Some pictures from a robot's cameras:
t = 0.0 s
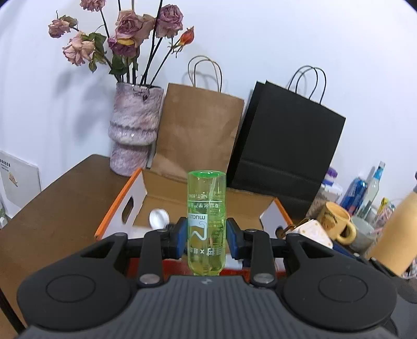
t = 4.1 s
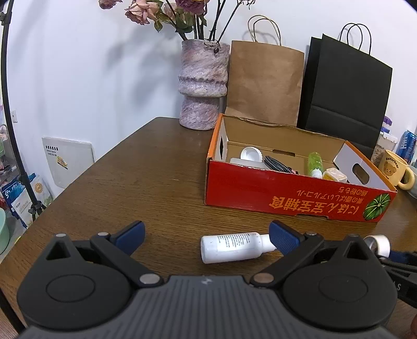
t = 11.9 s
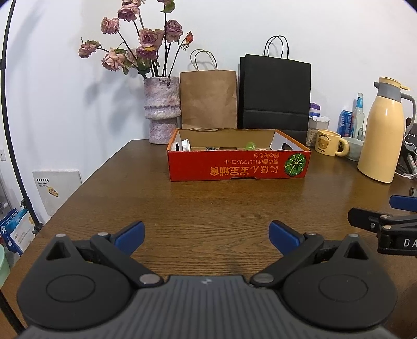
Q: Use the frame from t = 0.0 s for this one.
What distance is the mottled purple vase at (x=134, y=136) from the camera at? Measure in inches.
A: Approx. 17.3 inches.
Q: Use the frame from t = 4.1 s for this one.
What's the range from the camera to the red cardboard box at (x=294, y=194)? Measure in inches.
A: Approx. 9.2 inches.
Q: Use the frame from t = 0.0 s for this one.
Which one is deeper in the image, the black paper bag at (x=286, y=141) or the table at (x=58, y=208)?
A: The black paper bag.
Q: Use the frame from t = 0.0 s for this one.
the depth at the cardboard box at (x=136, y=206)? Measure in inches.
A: Approx. 14.4 inches.
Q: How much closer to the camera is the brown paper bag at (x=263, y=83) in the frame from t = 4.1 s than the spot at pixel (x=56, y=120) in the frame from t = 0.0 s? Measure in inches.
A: 3.0 inches.
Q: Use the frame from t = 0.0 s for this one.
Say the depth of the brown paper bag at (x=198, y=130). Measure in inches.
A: Approx. 19.4 inches.
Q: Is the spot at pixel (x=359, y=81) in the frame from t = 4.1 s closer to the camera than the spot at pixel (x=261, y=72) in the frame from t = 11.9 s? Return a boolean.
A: True
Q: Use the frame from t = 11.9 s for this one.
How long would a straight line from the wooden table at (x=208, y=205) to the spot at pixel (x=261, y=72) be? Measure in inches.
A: Approx. 19.8 inches.
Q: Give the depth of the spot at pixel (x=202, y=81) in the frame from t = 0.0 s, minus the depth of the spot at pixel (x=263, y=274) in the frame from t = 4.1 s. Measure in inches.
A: 17.2 inches.
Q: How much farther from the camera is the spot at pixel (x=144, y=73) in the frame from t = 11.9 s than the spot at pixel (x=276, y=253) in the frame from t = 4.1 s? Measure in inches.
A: 14.5 inches.
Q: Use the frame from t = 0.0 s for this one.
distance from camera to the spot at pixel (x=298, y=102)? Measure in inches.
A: Approx. 16.3 inches.
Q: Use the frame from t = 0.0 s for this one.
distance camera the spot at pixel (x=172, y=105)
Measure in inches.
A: Approx. 19.1 inches.
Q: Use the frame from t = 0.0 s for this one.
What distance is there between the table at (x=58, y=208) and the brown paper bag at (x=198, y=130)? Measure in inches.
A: Approx. 15.1 inches.
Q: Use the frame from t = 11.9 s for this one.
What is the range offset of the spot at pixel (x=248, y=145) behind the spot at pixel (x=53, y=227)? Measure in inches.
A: Approx. 12.5 inches.
